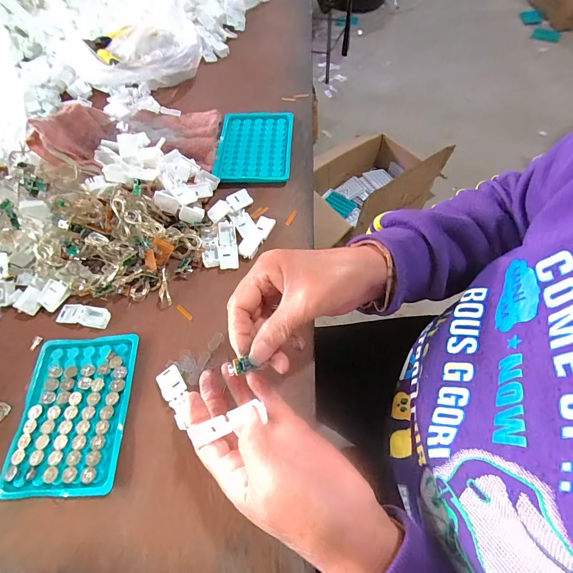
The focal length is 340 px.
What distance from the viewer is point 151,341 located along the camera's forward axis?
32.6 centimetres

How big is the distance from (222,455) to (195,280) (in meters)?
0.184

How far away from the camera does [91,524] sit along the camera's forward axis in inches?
10.18

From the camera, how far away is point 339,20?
5.717 ft

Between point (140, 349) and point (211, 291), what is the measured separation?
0.288 ft

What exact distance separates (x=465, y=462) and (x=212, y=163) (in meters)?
0.395

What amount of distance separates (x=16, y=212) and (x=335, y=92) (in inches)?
63.75

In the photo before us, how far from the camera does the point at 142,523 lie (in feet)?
0.840

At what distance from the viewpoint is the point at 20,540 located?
25.7 centimetres

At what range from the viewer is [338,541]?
0.183 m

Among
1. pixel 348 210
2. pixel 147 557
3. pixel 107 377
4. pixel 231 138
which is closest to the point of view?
pixel 147 557

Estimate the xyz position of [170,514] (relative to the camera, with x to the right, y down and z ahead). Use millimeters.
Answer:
(-89, 175, 259)

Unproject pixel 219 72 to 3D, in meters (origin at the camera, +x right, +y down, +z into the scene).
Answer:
(-0.109, -0.348, 0.549)

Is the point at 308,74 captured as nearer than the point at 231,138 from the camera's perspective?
No

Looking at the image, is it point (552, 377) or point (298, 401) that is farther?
point (298, 401)

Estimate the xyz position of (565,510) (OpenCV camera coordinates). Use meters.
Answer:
(0.118, 0.094, 0.142)

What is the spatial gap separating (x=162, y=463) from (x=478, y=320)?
0.897 feet

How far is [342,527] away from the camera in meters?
0.187

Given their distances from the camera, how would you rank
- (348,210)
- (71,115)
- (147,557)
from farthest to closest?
(348,210) → (71,115) → (147,557)

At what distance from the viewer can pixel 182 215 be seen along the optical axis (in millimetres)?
372

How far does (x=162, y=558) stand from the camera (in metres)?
0.243

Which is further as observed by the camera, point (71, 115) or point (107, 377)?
point (71, 115)

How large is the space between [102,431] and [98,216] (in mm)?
210
